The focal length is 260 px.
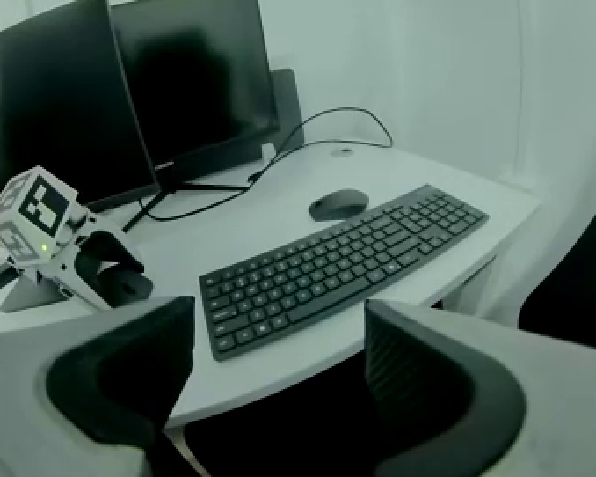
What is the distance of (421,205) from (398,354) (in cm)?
39.5

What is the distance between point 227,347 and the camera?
0.28 m

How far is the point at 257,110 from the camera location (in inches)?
23.11

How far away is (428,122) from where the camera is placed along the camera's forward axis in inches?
26.35

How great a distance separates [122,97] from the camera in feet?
0.98

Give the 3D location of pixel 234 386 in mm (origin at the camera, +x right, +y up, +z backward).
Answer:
(-60, -149, -257)

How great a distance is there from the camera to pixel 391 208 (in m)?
0.43

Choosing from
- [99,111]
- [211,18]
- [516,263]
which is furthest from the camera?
[516,263]

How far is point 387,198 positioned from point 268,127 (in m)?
0.35

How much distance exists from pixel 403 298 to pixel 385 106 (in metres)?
0.69

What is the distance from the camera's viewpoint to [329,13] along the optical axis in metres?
0.63

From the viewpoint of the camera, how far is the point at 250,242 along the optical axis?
44.7 cm

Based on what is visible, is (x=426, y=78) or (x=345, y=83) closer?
(x=426, y=78)

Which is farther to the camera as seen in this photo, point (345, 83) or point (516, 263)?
point (345, 83)

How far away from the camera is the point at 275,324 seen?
294mm

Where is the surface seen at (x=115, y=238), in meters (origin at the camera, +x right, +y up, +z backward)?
(-0.251, -0.011, -0.326)

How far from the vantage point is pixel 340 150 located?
0.73 m

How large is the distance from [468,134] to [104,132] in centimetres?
77.4

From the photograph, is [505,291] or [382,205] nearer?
[382,205]

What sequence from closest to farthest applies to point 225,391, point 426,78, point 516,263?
point 225,391 < point 516,263 < point 426,78

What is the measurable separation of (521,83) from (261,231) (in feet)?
1.99

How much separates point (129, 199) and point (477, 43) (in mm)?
768

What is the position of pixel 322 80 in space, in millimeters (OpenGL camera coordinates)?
(85, 498, -743)
